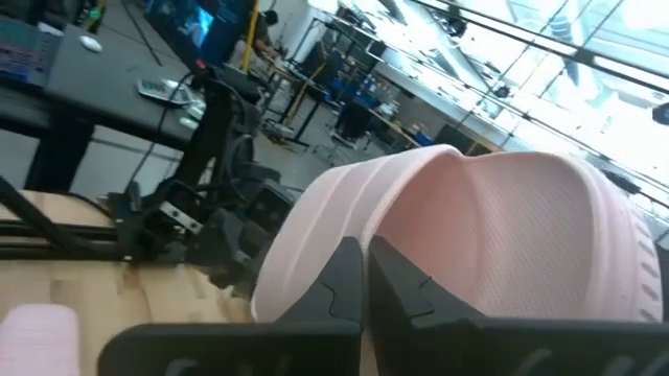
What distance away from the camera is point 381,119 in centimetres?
536.4

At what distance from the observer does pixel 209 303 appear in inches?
26.71

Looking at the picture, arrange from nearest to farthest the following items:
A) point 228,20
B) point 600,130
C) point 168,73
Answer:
point 228,20
point 168,73
point 600,130

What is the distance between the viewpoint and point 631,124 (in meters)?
3.719

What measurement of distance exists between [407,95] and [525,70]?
162.5cm

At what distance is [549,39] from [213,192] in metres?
3.027

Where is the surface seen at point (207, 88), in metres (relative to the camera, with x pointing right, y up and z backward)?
(-0.198, 0.162, -0.534)

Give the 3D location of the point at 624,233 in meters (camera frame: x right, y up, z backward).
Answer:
(0.099, -0.015, -0.114)

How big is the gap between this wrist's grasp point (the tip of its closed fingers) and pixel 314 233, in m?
0.022

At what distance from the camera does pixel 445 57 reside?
16.624ft

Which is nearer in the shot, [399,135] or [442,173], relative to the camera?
[442,173]

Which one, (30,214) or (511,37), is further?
(511,37)

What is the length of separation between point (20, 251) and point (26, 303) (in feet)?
0.310

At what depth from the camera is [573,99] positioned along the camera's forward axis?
4.021 metres

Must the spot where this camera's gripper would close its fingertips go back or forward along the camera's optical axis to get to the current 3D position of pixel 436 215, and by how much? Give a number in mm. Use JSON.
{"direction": "forward", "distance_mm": 51}

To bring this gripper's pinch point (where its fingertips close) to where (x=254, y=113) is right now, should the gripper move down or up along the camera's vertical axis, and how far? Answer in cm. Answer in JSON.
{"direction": "up", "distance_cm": 13.5}

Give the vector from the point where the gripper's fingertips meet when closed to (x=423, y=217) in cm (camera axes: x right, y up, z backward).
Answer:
(3.3, 0.6, -5.1)

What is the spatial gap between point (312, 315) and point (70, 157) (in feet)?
3.255

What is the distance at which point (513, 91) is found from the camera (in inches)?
172.80

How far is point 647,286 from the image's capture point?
0.108 metres

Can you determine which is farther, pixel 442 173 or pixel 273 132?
pixel 273 132

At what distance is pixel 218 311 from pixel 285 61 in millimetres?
5103

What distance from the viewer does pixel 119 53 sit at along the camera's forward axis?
1.112 meters

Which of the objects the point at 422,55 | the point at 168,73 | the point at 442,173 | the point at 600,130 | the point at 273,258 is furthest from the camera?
the point at 422,55

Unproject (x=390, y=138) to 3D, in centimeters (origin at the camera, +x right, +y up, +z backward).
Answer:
(93.5, 83.7, -546.7)

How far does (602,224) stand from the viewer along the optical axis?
0.115 m

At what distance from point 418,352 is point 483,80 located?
5340 mm
